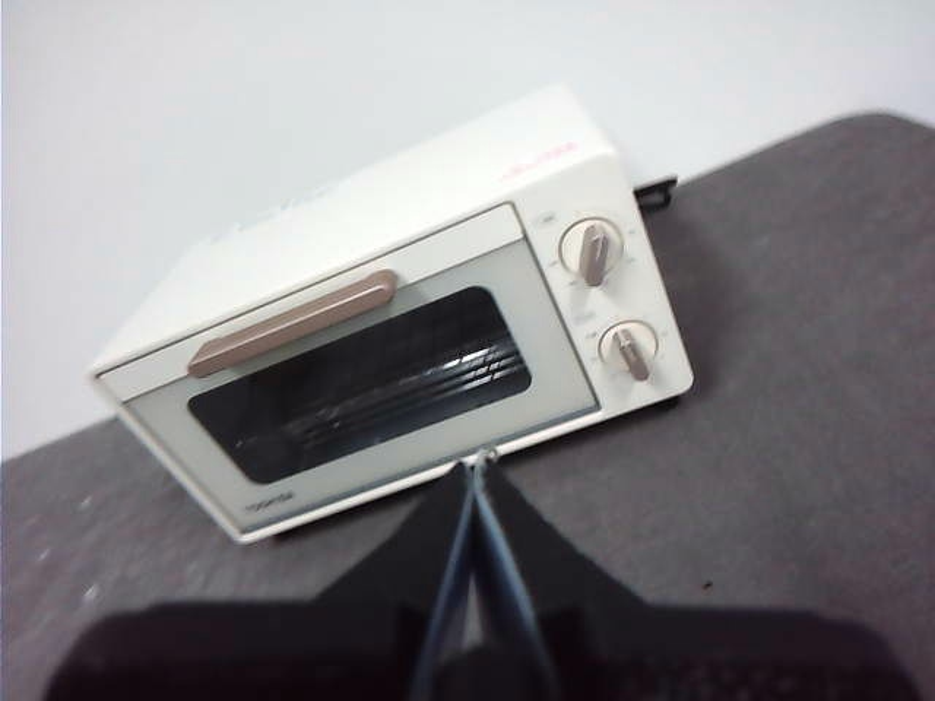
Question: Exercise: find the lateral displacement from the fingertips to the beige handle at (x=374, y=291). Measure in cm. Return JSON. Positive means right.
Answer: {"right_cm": -5.7}

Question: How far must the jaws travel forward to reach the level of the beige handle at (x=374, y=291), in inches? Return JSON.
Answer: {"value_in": 9.3}

